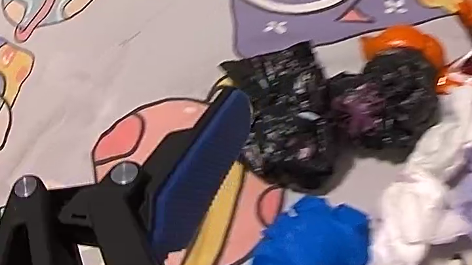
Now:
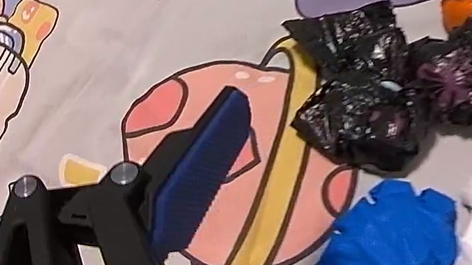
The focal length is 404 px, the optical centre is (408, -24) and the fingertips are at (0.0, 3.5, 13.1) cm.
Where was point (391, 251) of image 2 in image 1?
[306, 255]
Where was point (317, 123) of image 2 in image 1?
[249, 149]
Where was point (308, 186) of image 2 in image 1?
[245, 202]
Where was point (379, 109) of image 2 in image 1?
[296, 137]
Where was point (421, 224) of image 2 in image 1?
[332, 233]
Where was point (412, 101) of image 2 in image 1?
[322, 129]
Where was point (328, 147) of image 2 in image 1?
[257, 169]
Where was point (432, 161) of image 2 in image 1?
[350, 180]
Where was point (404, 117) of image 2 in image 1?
[314, 143]
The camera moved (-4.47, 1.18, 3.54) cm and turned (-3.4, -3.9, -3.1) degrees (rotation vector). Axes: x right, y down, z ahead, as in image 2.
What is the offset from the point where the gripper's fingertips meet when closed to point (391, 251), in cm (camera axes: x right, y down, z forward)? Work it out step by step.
Match in image 1: (306, 255)
Lens distortion: too large to triangulate
Estimated depth ≈ 15.9 cm
Right of the camera ≈ -0.8 cm
Down from the camera ≈ 13.1 cm
Offset = (right, down, depth) - fingertips = (-0.8, 13.1, 15.9) - (0.0, 3.5, 13.1) = (-0.8, 9.6, 2.8) cm
If I closed now, would that point be between the fingertips? no
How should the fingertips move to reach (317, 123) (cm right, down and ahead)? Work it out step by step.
Match in image 1: (249, 149)
Lens distortion: too large to triangulate
Estimated depth ≈ 22.0 cm
Right of the camera ≈ -5.3 cm
Down from the camera ≈ 8.6 cm
Offset = (right, down, depth) - fingertips = (-5.3, 8.6, 22.0) - (0.0, 3.5, 13.1) = (-5.3, 5.1, 8.9) cm
If I closed now, would that point be between the fingertips? no
